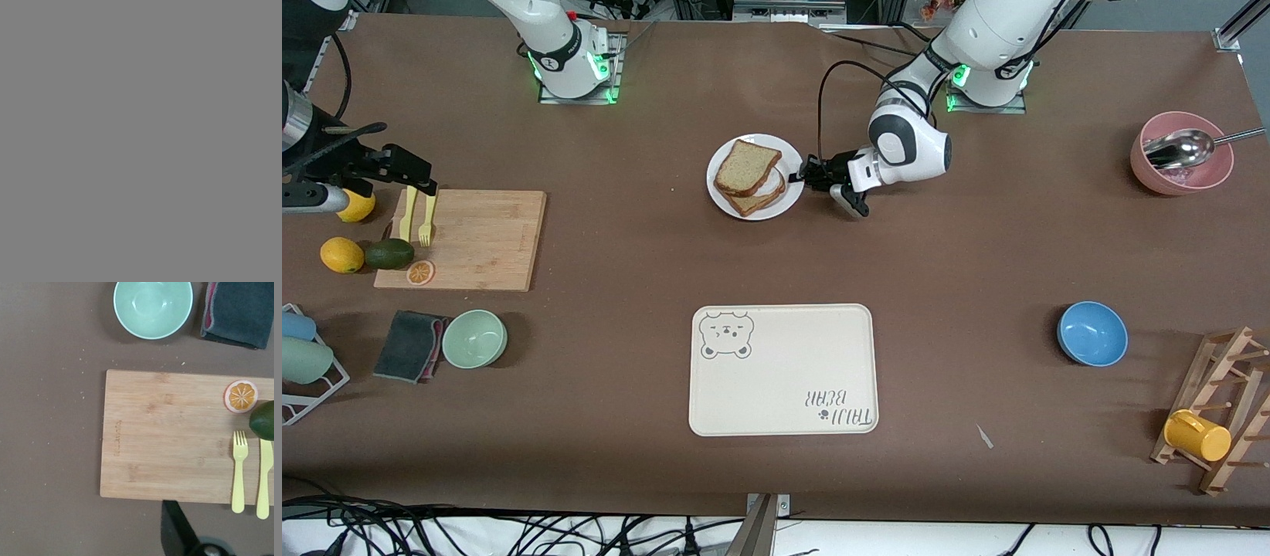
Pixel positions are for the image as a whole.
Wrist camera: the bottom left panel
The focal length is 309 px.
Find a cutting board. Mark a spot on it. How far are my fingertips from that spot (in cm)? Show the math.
Where the fingertips would meet: at (73, 507), depth ~ 16.4 cm
Cutting board: at (172, 439), depth ~ 54.4 cm
Forward = object depth - fingertip depth = 54.4 - 16.4 = 38.0 cm
Right of the fingertips ~ 14.9 cm
Down from the fingertips ~ 1.7 cm
Total distance = sqrt(forward**2 + right**2 + down**2) = sqrt(38.0**2 + 14.9**2 + 1.7**2) = 40.9 cm
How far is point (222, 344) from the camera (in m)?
0.524
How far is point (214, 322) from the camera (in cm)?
48.5
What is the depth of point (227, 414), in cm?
53.1
